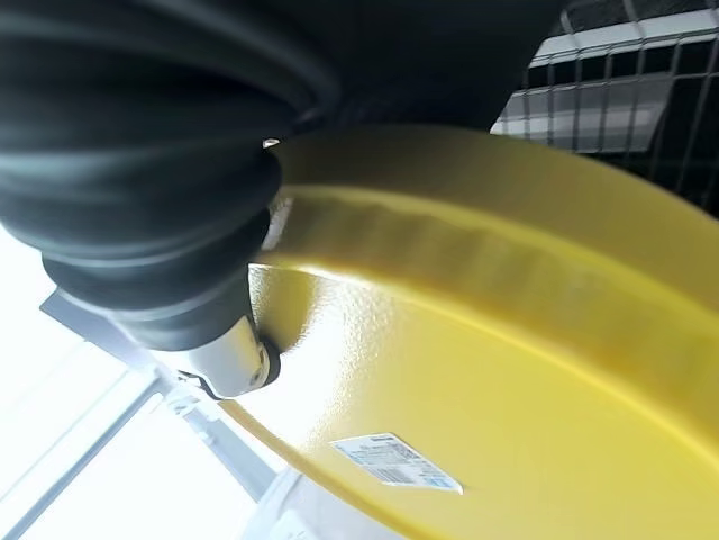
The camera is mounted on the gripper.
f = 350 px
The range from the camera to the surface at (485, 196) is 7.1 cm.
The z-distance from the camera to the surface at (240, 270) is 6.8 cm.
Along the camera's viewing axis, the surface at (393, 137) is 8.9 cm out.
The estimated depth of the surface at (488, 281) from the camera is 6.8 cm.
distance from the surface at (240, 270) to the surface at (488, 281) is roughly 4.7 cm
